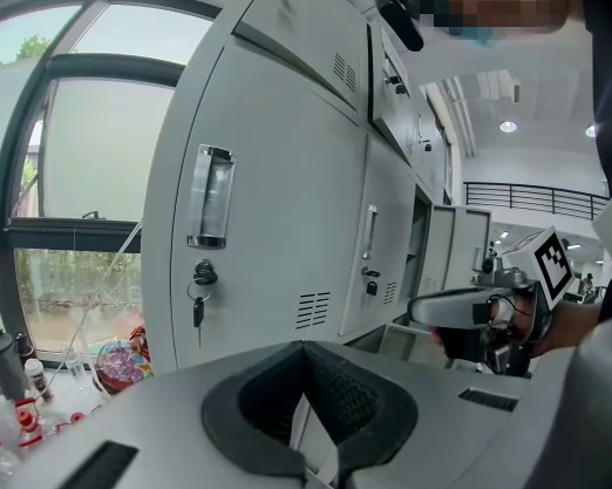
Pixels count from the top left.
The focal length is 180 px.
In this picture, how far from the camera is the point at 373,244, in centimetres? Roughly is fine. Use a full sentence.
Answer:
Along the camera's viewing axis, the point at 373,244 is 37 cm out.
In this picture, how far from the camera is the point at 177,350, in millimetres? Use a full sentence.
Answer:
The point at 177,350 sits 156 mm from the camera.
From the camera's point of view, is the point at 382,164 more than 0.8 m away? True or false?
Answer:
false
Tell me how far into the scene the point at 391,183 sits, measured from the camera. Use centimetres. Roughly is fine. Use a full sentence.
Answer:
The point at 391,183 sits 40 cm from the camera.
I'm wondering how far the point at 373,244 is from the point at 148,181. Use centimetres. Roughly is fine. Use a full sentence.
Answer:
The distance from the point at 148,181 to the point at 373,244 is 39 cm.
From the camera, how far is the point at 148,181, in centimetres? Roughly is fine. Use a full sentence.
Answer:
The point at 148,181 appears at a camera distance of 13 cm.
